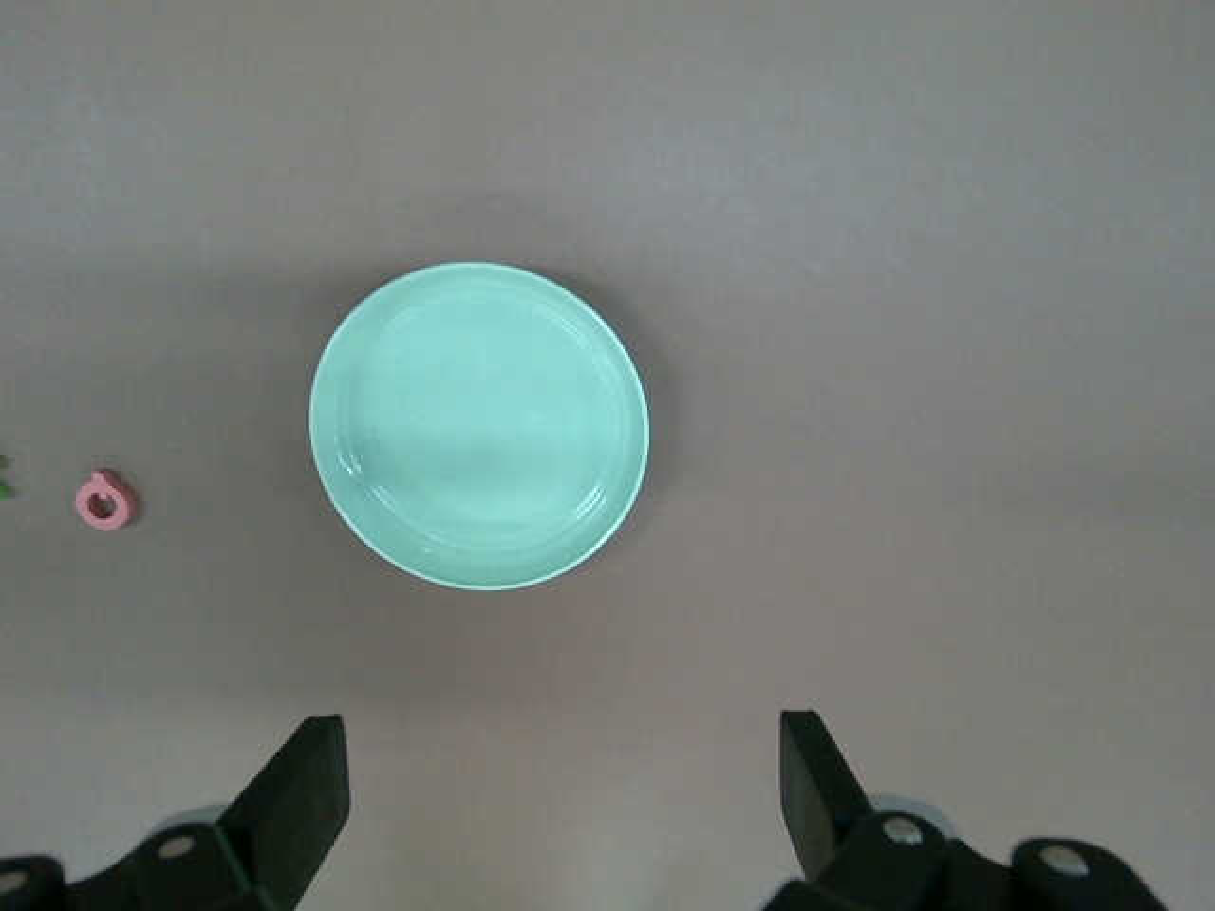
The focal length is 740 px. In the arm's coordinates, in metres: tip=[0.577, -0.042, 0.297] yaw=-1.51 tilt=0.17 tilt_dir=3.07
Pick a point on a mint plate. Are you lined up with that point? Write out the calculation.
Mint plate: pixel (479, 426)
Going straight down, the gripper lands at: (598, 422)
Offset right in the picture ≈ -0.073 m
Offset up in the picture ≈ -0.002 m
Picture right, in the arm's axes = (cos(yaw), sin(yaw)) = (cos(-1.51), sin(-1.51)) = (0.061, -0.998)
Picture up, in the arm's axes = (-sin(yaw), cos(yaw)) = (0.998, 0.061)
Move = offset right · picture right + offset up · picture up = -0.073 · (0.061, -0.998) + (-0.002) · (0.998, 0.061) = (-0.006, 0.073) m
Goal = tip + move = (0.577, -0.042) + (-0.006, 0.073) = (0.571, 0.031) m
Length of the move = √((-0.006)² + 0.073²) = 0.073 m
Lined up (within 0.02 m)? 0.073 ≥ 0.02, so no
